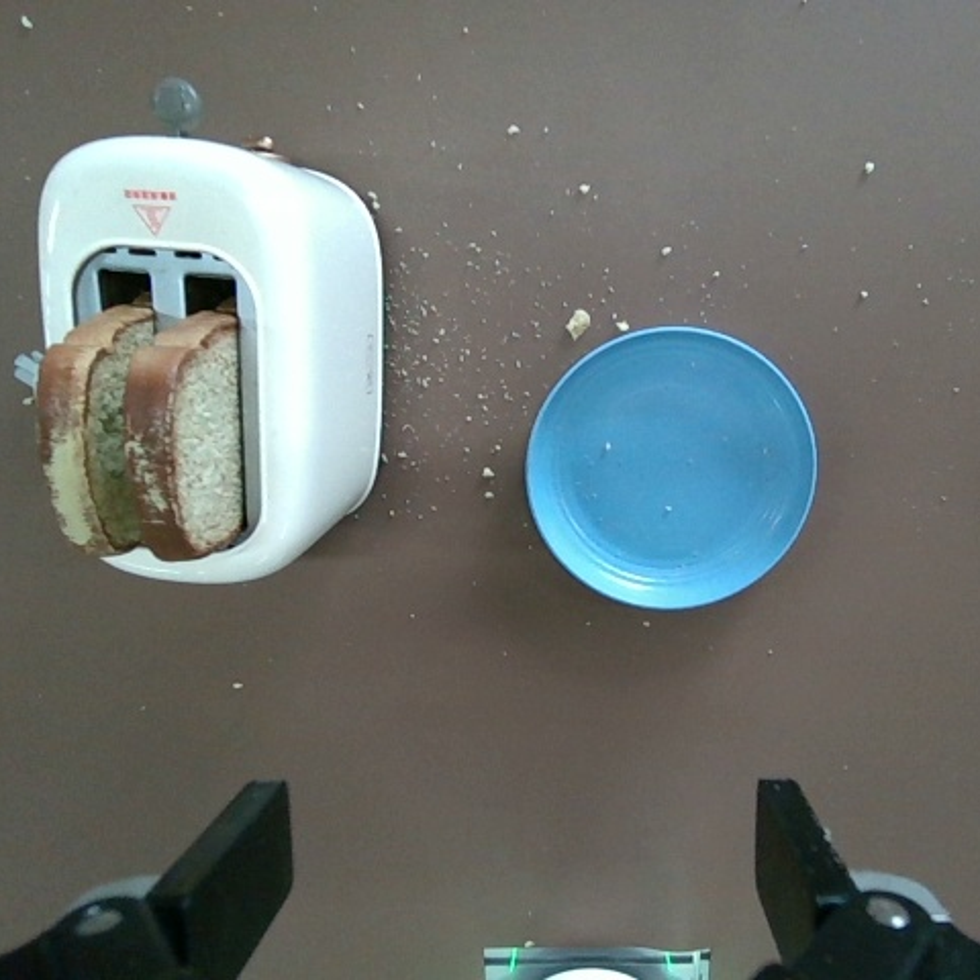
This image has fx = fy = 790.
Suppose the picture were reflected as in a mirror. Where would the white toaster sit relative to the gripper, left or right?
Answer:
Right
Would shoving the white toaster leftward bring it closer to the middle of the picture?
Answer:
No
